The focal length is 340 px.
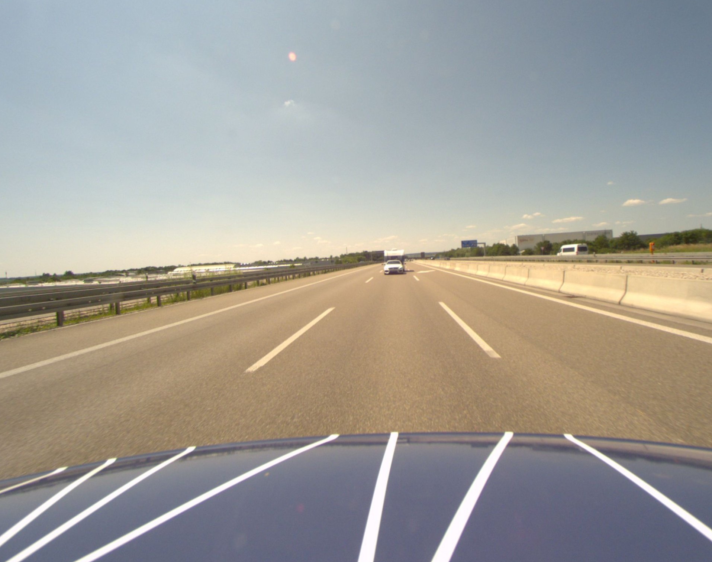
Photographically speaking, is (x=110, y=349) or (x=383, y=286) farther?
(x=383, y=286)

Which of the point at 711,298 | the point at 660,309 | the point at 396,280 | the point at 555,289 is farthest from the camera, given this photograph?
the point at 396,280

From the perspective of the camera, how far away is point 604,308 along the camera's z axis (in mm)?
8808

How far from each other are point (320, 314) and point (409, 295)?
5226mm

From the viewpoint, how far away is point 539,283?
14.2 metres

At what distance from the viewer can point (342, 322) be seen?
9.13 metres

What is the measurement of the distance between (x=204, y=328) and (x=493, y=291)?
36.8ft

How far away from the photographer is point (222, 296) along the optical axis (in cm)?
1783

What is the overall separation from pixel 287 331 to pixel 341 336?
1580 millimetres

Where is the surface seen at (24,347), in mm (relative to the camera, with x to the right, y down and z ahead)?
(-7158, 1425, 8433)

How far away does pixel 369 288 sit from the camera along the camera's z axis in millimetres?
18892

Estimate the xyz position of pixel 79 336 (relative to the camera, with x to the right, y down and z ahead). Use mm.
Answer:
(-6732, 1337, 9350)

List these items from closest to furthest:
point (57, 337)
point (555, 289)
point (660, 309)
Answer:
point (660, 309), point (57, 337), point (555, 289)

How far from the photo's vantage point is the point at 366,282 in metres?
23.0

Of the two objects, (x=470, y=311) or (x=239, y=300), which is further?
(x=239, y=300)

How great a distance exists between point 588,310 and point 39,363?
12185 millimetres

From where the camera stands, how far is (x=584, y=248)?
48440mm

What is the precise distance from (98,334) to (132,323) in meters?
1.40

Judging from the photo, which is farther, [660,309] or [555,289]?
[555,289]

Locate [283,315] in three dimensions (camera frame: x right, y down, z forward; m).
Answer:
(-2.15, 1.06, 10.93)

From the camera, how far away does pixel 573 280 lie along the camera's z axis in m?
11.4

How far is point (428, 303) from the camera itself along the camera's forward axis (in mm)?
11716

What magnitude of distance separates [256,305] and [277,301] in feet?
3.70
